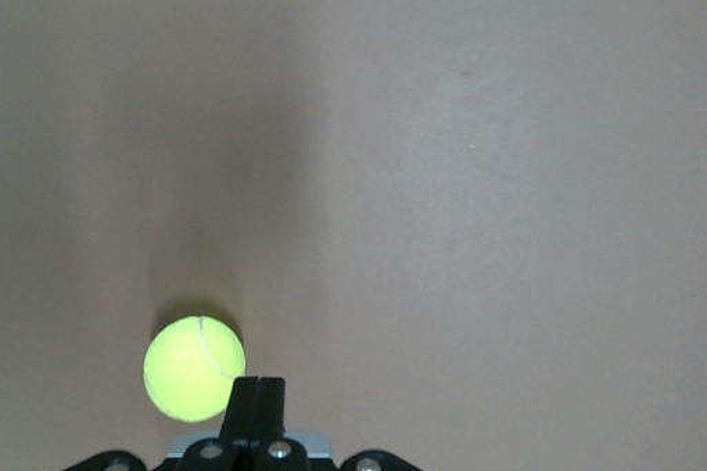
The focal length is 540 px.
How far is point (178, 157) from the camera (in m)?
0.351
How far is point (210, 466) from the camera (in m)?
0.113
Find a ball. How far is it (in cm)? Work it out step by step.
Pixel: (193, 366)
Opposite edges: (165, 415), (219, 320)
Apparent size = √((219 - 165)² + (415 - 320)²) = 109 px
Actual size ≈ 6.8 cm
Distance = focal length × actual size / apparent size = 540 × 6.8 / 109 = 33.7 cm
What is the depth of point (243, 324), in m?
0.366
